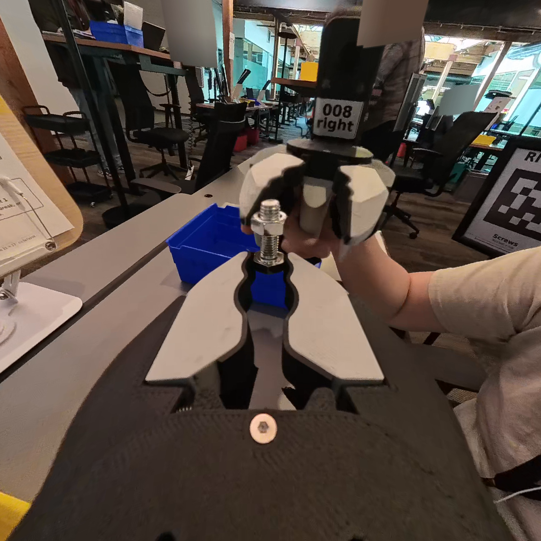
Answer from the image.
1. How much is the distance from pixel column 426, row 177 to the nut at column 267, row 224?
~244.7 centimetres
2. distance from camera to pixel column 414, row 297?
~38.3 centimetres
3. How far away from the viewer does the nut at column 267, row 224 sit?
~10.5 centimetres
4. Pixel column 18, row 483 to the blue bin at column 204, row 243, how far?
~44.8 centimetres
5. Please tell me the depth of the blue bin at column 204, row 243 as seen from the camera.
~56.4 centimetres
6. closer one? pixel column 426, row 177 / pixel column 18, row 483
pixel column 18, row 483
7. How far from the camera would you say pixel column 340, row 138 is?
~20.8 centimetres
